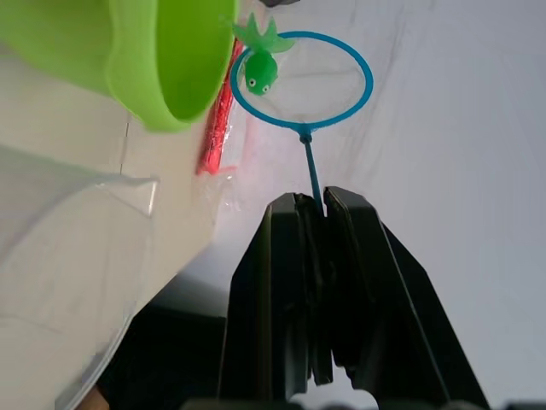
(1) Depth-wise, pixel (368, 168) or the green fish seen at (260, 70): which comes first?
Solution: green fish seen at (260, 70)
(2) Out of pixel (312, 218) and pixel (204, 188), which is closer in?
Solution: pixel (312, 218)
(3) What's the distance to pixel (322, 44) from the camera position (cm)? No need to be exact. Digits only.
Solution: 19
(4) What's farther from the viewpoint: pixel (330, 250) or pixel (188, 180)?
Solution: pixel (188, 180)
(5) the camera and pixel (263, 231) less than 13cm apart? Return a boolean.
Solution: true
